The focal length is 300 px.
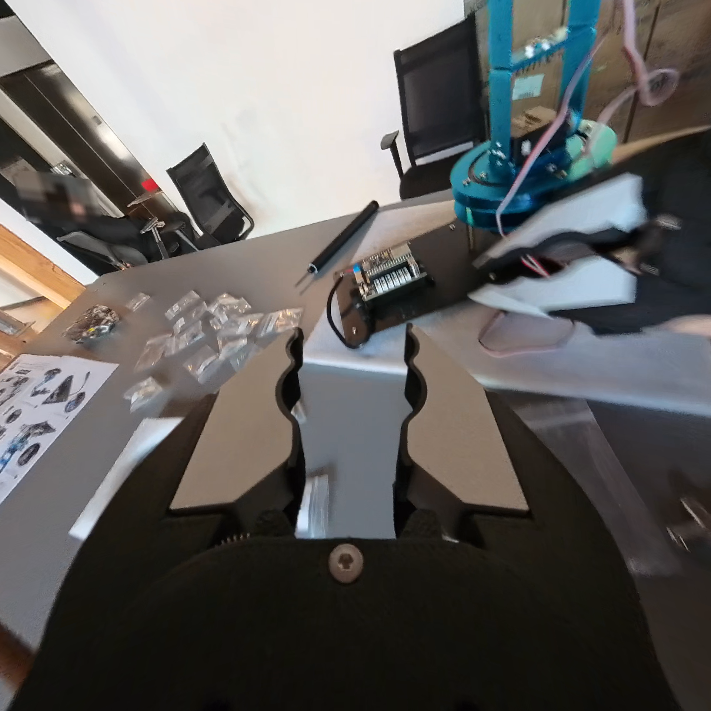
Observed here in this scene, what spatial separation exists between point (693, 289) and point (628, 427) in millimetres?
88

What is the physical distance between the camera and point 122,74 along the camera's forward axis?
86.41 inches

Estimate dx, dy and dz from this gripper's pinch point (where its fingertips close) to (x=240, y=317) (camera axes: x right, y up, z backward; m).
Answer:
(-0.160, 0.039, -0.264)

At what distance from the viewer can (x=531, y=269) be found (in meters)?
0.221

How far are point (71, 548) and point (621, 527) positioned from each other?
0.436m

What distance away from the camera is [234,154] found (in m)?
2.476

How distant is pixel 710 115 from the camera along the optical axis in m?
1.742

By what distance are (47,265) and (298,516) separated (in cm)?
292.8

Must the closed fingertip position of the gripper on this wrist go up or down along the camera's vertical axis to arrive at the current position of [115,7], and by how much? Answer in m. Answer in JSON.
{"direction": "up", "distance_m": 2.199}

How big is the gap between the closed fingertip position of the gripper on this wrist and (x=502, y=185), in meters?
0.190

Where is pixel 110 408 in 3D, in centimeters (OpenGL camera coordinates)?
(-33.2, -7.1, -40.4)

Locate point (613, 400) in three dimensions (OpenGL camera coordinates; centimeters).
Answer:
(16.4, -2.9, -18.9)

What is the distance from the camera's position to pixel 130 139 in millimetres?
2554

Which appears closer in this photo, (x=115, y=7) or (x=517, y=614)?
(x=517, y=614)

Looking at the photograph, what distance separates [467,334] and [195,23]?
9.335 feet

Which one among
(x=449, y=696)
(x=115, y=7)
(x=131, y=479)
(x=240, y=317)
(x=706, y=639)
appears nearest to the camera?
(x=449, y=696)

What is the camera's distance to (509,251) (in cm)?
20.6

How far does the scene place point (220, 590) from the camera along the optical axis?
0.155 ft

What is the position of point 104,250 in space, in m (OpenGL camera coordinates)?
(-2.193, 0.919, -2.612)

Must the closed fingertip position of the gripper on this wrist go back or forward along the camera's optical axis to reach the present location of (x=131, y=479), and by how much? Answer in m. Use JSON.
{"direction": "back", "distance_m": 0.085}

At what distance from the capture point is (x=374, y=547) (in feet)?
0.171

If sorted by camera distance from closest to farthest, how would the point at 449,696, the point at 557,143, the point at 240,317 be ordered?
the point at 449,696 → the point at 557,143 → the point at 240,317

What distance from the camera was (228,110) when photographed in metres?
2.221

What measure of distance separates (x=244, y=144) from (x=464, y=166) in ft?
9.169

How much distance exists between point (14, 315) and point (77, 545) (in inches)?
273.67

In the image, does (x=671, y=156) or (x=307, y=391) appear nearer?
(x=671, y=156)
